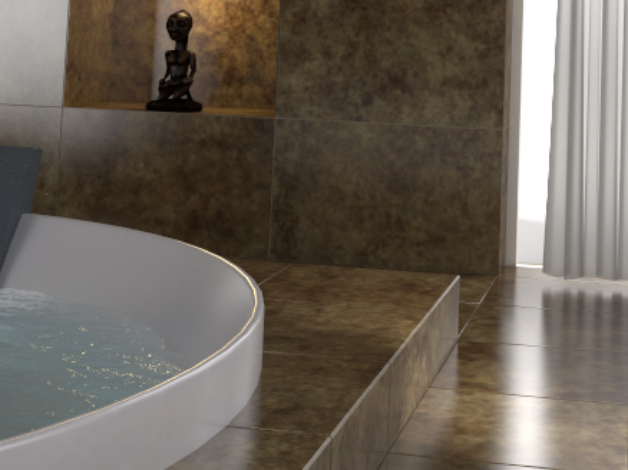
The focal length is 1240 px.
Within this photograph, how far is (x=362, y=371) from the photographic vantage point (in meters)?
1.80

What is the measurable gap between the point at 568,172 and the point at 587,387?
898 mm

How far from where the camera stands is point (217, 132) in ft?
10.8

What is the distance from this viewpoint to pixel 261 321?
1750mm

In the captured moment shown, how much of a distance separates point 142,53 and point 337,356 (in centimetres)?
193

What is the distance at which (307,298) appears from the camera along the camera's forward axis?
88.6 inches

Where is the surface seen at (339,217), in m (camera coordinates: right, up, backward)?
(0.06, 0.05, -3.23)

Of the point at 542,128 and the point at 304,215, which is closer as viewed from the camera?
the point at 304,215

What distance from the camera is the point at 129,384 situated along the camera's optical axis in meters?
1.86

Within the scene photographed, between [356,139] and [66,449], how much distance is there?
199 cm

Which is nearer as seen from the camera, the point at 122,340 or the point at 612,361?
the point at 122,340

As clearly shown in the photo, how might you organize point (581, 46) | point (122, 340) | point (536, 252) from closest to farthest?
point (122, 340) → point (581, 46) → point (536, 252)

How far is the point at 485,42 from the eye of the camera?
121 inches

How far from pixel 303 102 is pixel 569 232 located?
0.75m

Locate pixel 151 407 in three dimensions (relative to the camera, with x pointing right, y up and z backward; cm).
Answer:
(-16, -17, -138)

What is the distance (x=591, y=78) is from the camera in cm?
297

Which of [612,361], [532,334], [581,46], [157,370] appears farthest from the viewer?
[581,46]

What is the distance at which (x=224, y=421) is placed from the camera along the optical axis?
1.56 m

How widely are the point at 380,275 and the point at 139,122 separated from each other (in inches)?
43.8

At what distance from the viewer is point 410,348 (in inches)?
78.9

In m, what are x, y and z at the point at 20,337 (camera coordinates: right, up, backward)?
(-0.46, -0.15, -2.11)

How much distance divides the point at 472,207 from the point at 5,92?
1294mm

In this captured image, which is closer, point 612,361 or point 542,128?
point 612,361
